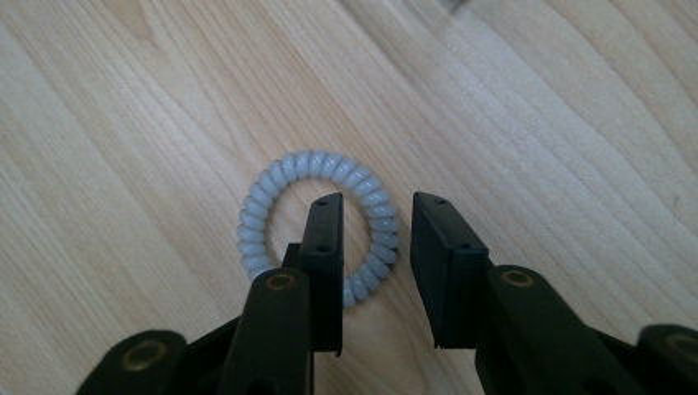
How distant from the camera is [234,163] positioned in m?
0.123

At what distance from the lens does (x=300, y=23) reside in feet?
0.402

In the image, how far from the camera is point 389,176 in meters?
0.120

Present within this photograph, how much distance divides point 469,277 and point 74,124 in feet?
0.458

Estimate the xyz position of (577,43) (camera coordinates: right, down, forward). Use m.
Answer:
(0.076, -0.051, 0.117)

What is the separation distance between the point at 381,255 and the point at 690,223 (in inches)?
4.01

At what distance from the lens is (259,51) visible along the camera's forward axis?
12.3 centimetres

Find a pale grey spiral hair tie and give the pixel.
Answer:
[251,224]

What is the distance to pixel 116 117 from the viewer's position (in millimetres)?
125

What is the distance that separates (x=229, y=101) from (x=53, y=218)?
0.075 m

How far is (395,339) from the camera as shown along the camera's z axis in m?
0.118

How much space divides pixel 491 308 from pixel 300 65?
9.7 cm

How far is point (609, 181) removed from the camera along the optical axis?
11.6 cm

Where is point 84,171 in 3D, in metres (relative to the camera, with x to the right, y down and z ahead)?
(-0.093, -0.009, 0.125)

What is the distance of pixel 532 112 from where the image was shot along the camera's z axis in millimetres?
117
